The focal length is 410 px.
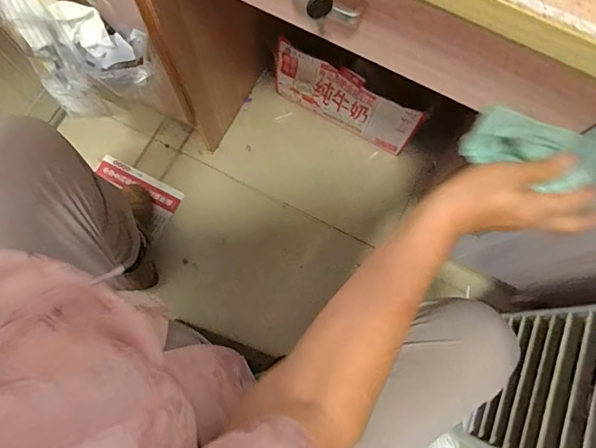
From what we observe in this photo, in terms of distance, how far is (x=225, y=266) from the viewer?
0.922m

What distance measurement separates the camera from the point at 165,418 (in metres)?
0.231

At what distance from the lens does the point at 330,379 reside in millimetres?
320

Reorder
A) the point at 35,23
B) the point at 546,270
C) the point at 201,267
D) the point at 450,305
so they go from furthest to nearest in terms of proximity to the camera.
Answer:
the point at 201,267
the point at 546,270
the point at 35,23
the point at 450,305

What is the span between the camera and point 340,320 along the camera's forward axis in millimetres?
345

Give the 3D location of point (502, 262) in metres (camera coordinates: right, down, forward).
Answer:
(0.347, 0.066, 0.693)

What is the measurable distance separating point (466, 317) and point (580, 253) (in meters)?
0.228

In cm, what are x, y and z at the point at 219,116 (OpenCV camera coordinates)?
(-18.3, -25.0, 95.2)

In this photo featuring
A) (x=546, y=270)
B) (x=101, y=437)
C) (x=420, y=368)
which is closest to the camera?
(x=101, y=437)

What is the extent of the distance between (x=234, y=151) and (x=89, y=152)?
334 millimetres

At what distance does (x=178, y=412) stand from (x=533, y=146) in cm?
36.1

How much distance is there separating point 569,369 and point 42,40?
815 mm

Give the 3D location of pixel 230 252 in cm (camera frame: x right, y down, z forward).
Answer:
(-15.4, 6.5, 93.2)

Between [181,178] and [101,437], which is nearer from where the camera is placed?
[101,437]

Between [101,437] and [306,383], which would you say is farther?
[306,383]

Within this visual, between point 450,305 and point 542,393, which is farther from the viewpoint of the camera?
point 542,393

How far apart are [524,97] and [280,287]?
0.635 m

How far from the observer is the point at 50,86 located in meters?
0.635

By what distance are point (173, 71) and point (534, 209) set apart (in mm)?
499

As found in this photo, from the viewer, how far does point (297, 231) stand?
3.058ft

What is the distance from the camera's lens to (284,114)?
99.9 centimetres

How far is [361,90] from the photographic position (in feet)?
2.740

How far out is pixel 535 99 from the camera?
0.350 metres
